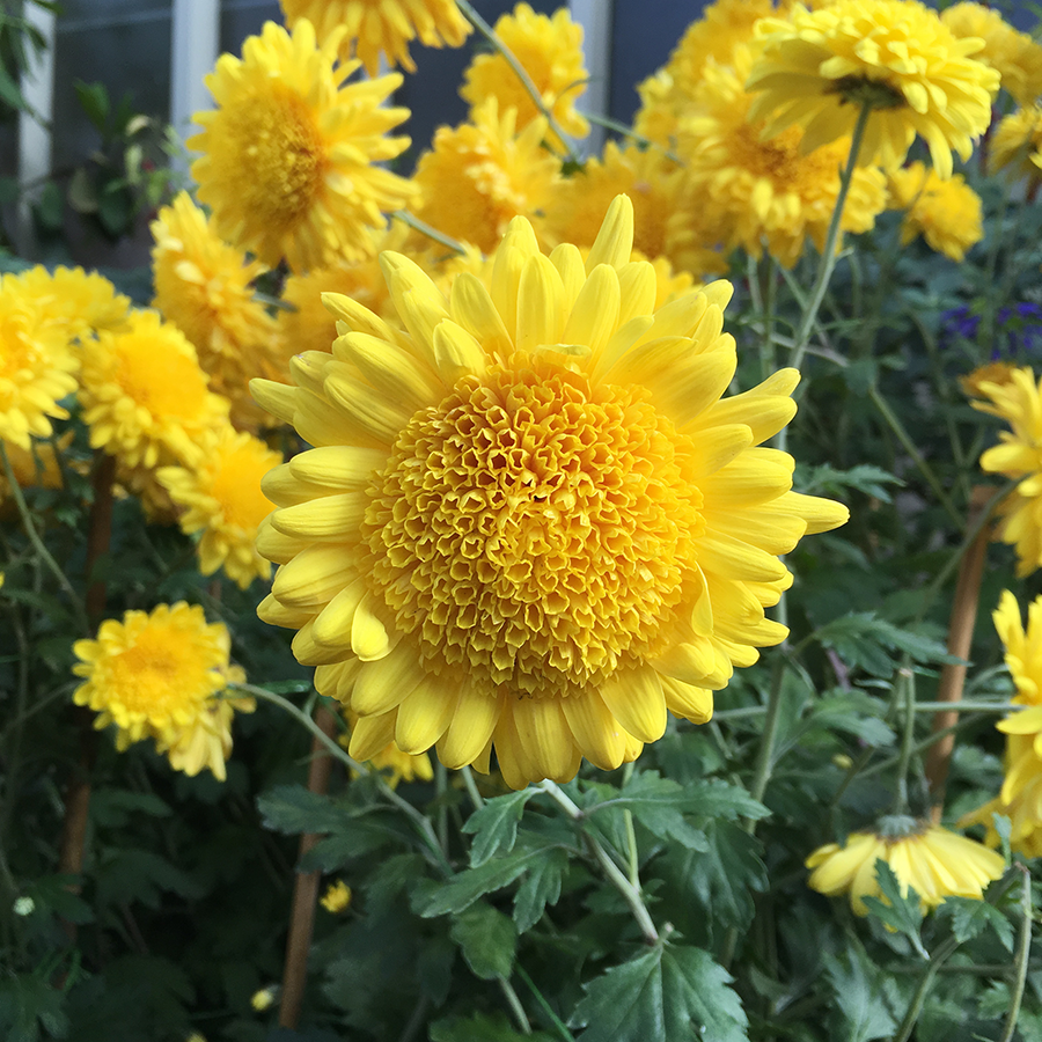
pixel (738, 15) camera range = 13.9 in
the green leaf @ (485, 940) camera range = 9.8 in
the flower head in shade @ (533, 511) camera range = 7.6 in
